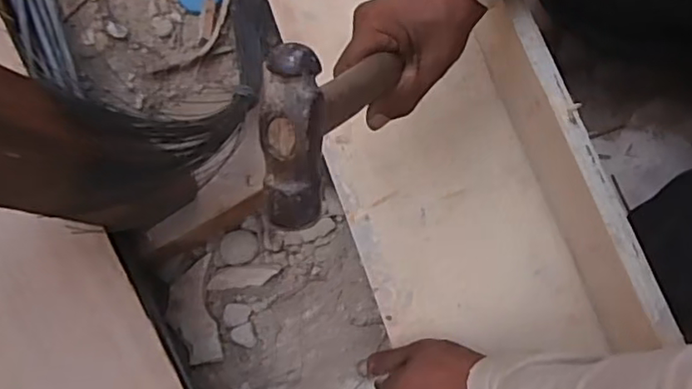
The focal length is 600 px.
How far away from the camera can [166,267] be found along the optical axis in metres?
0.647

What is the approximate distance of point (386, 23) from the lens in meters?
0.396

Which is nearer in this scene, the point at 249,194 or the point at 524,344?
the point at 524,344

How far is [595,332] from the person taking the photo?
50.4cm

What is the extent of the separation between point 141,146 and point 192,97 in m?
0.246

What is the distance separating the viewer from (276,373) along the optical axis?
620 millimetres

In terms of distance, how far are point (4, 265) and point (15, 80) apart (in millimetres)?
175

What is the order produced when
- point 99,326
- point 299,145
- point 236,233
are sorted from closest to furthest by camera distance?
point 299,145
point 99,326
point 236,233

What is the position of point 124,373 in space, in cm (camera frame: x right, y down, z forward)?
(-16.2, 13.4, 49.6)

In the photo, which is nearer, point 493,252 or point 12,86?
point 12,86

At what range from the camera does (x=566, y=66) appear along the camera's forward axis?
1.991 feet

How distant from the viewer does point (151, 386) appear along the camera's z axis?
49.9 centimetres

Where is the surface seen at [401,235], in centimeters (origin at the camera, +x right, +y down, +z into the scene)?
(5.5, 3.7, 55.3)

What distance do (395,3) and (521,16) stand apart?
110mm

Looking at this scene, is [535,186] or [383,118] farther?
[535,186]

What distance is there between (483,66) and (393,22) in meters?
0.199

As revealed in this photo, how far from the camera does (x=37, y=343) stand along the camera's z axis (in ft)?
1.582

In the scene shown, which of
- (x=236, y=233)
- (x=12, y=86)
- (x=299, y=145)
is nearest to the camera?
(x=299, y=145)

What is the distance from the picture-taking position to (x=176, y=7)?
28.07 inches

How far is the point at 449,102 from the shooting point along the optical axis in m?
0.568

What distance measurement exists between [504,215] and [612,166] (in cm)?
14.5

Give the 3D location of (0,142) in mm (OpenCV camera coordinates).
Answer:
(-185, -30, 364)

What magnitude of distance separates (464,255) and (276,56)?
34.6 centimetres
